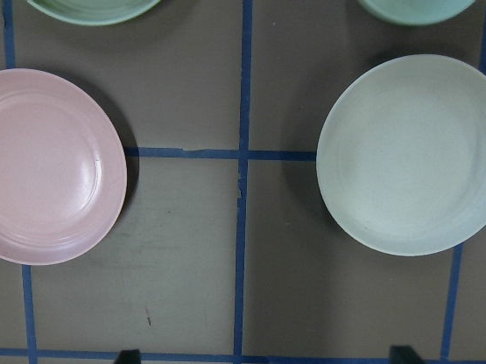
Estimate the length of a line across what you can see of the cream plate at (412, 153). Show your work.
Physical span ≈ 20.0 cm
Edges: (412, 55), (412, 255)
Apparent span = 255 - 55 = 200 px
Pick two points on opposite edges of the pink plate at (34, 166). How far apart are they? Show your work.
Physical span ≈ 20.3 cm
Edges: (37, 70), (37, 265)
Apparent span = 265 - 70 = 195 px
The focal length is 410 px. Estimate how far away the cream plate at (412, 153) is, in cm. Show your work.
Distance from the camera = focal length × physical span / apparent span = 410 × 20.0 / 200 = 41.0 cm
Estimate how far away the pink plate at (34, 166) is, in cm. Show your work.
Distance from the camera = focal length × physical span / apparent span = 410 × 20.3 / 195 = 42.7 cm
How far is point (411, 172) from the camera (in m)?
0.428
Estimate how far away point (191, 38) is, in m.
0.413
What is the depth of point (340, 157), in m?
0.421
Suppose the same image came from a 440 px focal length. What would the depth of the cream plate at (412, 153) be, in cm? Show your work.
Distance from the camera = focal length × physical span / apparent span = 440 × 20.0 / 200 = 44.0 cm
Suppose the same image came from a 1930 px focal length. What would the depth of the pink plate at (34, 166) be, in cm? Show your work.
Distance from the camera = focal length × physical span / apparent span = 1930 × 20.3 / 195 = 200.9 cm
